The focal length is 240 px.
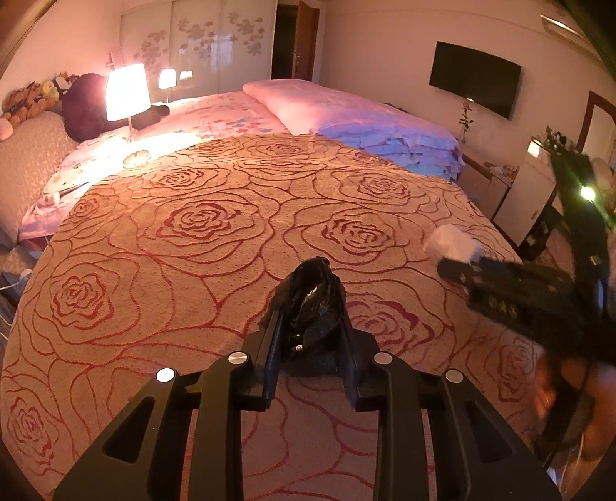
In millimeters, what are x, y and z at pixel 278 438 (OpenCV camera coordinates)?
(-15, 93, 94)

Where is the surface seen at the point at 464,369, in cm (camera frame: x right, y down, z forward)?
(11.1, 8.0, 12.8)

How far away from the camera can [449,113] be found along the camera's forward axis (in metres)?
1.664

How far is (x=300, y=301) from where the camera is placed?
10.4cm

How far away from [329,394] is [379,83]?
10.751ft

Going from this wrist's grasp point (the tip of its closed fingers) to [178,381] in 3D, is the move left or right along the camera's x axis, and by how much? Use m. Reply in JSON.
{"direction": "left", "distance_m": 0.044}

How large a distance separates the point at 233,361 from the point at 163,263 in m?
0.128

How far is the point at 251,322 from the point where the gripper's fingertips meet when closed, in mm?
37

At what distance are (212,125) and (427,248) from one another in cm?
106.3

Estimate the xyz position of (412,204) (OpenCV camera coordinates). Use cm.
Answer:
(13.1, -6.5, 27.2)

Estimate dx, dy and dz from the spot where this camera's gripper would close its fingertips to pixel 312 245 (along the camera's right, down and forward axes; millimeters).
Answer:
(4, -44, 66)

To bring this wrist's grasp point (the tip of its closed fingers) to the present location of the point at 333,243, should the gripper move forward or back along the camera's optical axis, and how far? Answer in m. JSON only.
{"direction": "forward", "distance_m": 0.070}

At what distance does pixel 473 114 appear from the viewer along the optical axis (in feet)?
4.697

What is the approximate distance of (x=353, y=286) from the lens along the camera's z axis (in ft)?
0.562

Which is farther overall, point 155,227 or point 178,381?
point 155,227

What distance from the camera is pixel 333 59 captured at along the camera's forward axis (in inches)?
113.62

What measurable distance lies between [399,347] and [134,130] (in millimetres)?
1473

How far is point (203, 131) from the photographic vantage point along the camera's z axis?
2.675ft

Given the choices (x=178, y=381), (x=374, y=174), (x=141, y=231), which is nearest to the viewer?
(x=178, y=381)

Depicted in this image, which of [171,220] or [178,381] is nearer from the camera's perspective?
[178,381]

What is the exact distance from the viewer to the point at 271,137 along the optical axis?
0.424 metres

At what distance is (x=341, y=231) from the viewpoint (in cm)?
21.4

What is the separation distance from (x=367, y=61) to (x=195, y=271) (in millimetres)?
3501

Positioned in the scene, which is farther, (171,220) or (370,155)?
(370,155)

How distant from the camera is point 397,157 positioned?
2.582ft

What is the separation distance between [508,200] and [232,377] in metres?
1.784

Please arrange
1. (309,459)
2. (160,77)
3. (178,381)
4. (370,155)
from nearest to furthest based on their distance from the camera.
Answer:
(178,381)
(309,459)
(370,155)
(160,77)
